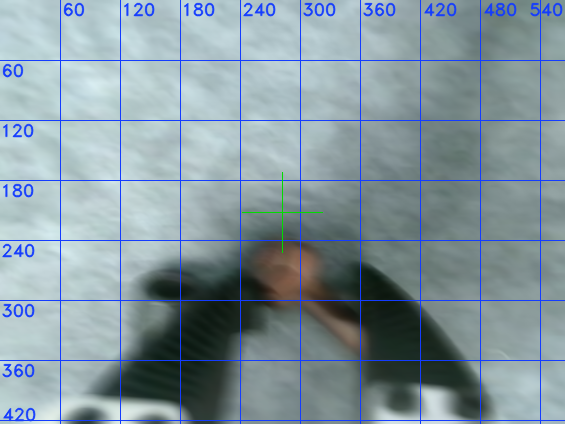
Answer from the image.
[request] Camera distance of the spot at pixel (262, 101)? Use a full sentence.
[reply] The picture puts the spot at pixel (262, 101) at a depth of 4.0 in.
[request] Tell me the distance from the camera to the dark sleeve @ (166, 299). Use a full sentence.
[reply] The dark sleeve @ (166, 299) lies at roughly 4.0 in from the camera.
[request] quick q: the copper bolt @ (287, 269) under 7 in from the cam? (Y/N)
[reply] Y
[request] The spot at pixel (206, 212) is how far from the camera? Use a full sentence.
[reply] The camera depth at the spot at pixel (206, 212) is 4.4 in.
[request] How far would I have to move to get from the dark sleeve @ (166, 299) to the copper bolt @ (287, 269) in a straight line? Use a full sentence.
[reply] A straight line from the dark sleeve @ (166, 299) to the copper bolt @ (287, 269) would be 1.3 in long.
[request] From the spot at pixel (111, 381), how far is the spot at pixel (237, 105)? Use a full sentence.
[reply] The spot at pixel (111, 381) and the spot at pixel (237, 105) sit about 2.7 in from each other.
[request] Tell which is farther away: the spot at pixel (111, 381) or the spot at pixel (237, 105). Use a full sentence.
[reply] Between the spot at pixel (111, 381) and the spot at pixel (237, 105), the greater distance from the camera belongs to the spot at pixel (237, 105).
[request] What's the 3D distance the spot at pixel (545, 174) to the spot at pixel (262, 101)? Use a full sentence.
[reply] The distance separating the spot at pixel (545, 174) and the spot at pixel (262, 101) is roughly 3.4 in.
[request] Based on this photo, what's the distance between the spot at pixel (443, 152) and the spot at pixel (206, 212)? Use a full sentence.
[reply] Measured in 3D, the distance from the spot at pixel (443, 152) to the spot at pixel (206, 212) is 2.7 in.
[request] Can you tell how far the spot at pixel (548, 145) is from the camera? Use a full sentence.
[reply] The distance between the camera and the spot at pixel (548, 145) comes out to 4.5 in.
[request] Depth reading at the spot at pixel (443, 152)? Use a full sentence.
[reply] The distance between the camera and the spot at pixel (443, 152) comes out to 4.4 in.
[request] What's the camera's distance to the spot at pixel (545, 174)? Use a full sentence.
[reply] The picture puts the spot at pixel (545, 174) at a depth of 4.6 in.
